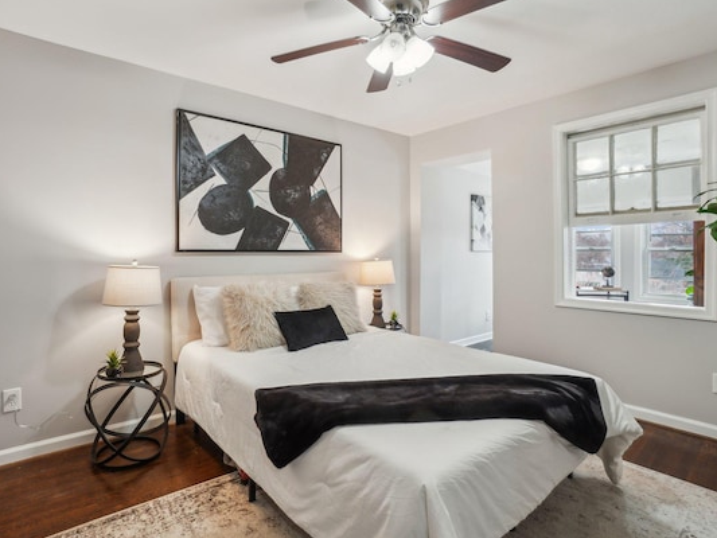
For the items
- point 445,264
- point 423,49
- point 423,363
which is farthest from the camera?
point 445,264

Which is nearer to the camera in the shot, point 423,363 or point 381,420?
point 381,420

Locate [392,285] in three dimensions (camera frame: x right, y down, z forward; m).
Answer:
(0.36, 0.19, 4.49)

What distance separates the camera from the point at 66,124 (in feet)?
8.00

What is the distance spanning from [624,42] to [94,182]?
11.5 feet

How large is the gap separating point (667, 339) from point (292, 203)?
3.03 metres

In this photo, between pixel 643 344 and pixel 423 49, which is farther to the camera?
pixel 643 344

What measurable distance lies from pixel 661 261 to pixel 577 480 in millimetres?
2169

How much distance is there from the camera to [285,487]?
64.7 inches

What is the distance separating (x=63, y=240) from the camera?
2441 millimetres

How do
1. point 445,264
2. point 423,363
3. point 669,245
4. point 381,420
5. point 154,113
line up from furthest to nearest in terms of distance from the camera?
point 445,264 → point 669,245 → point 154,113 → point 423,363 → point 381,420

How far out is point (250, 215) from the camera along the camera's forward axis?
327 cm

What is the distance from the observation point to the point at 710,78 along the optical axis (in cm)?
285

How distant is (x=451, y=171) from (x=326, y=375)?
370 centimetres

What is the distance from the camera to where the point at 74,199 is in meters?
2.48

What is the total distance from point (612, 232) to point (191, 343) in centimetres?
369

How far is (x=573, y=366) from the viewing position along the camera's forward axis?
3.52 m

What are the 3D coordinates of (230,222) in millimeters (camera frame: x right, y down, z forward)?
(-1026, -369, 3155)

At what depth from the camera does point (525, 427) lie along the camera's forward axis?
163cm

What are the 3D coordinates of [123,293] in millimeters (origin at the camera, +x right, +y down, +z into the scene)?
(-1395, 148, 2296)

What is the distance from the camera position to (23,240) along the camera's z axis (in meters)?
2.30

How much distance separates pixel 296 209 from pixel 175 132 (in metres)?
1.15

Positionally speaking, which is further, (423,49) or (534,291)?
(534,291)
